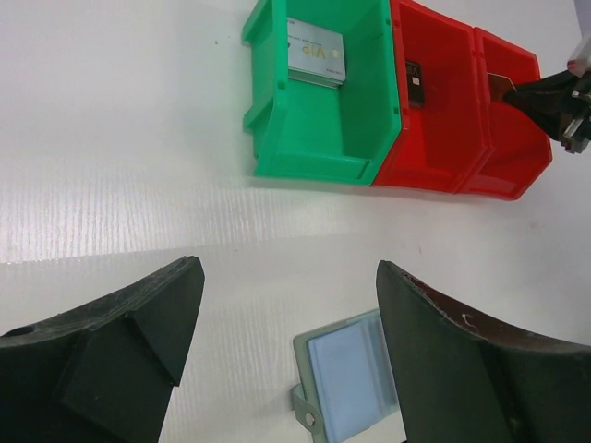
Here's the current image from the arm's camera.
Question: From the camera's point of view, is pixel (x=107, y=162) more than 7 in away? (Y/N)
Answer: Y

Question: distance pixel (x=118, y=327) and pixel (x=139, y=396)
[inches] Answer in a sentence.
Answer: The distance from pixel (x=118, y=327) to pixel (x=139, y=396) is 0.9 in.

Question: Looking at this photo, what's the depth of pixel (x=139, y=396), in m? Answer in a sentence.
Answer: From the viewpoint of this photo, pixel (x=139, y=396) is 0.093 m away.

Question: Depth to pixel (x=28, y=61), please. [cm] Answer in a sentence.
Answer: From the viewpoint of this photo, pixel (x=28, y=61) is 26.2 cm away.

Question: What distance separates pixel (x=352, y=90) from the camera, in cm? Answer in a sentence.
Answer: The camera sees pixel (x=352, y=90) at a depth of 36.7 cm.

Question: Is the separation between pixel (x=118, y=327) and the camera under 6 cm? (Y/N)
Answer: N

